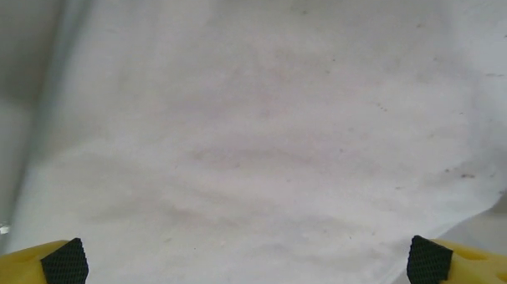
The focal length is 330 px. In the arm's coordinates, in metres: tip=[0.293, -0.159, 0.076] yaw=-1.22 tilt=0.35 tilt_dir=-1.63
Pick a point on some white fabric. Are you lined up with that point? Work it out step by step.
White fabric: pixel (277, 107)
Going straight down, the gripper lands at: (198, 142)
Offset right in the image ≈ 0.036 m
Offset up in the image ≈ 0.011 m
Image right, in the arm's axes = (cos(yaw), sin(yaw)) = (cos(-1.22), sin(-1.22)) = (0.344, -0.939)
Image up, in the arm's axes = (-sin(yaw), cos(yaw)) = (0.939, 0.344)
Move = offset right × image right + offset up × image up = 0.036 × (0.344, -0.939) + 0.011 × (0.939, 0.344) = (0.023, -0.030) m
Target = tip + move = (0.293, -0.159) + (0.023, -0.030) = (0.316, -0.189) m
Distance to move = √(0.023² + (-0.030)²) = 0.038 m
Lined up (within 0.02 m)? 0.038 ≥ 0.02, so no
